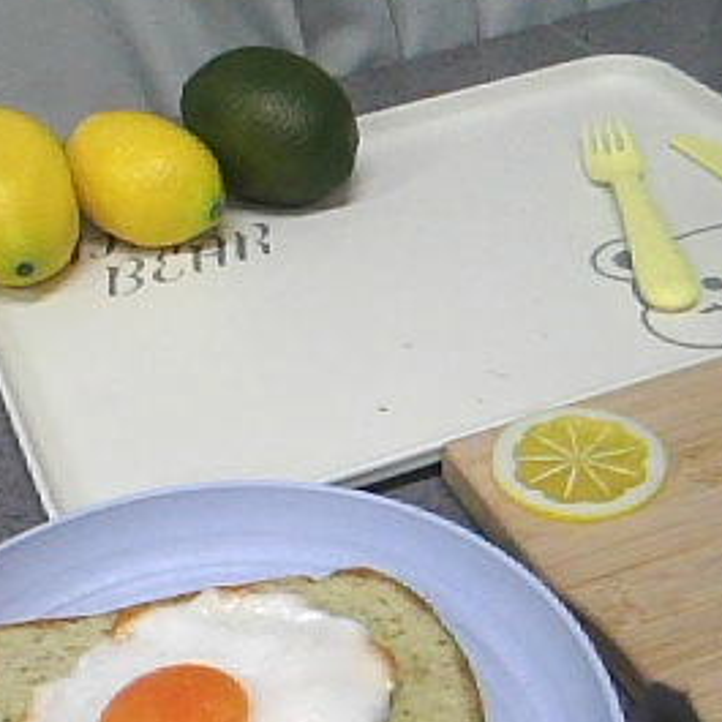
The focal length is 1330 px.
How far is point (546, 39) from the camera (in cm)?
76.9
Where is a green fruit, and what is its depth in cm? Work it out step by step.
Pixel: (265, 107)
Opposite edges: (229, 53), (323, 197)
Size in pixels = √((323 − 229)² + (197 − 53)²) = 172 px
True size ≈ 7.6 cm
Distance from the camera = focal length × true size ÷ size in pixels = 1330 × 7.6 ÷ 172 = 58.8 cm
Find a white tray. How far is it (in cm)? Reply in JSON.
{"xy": [325, 341], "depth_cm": 54.9}
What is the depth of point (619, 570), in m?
0.413
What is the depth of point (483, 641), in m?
0.403
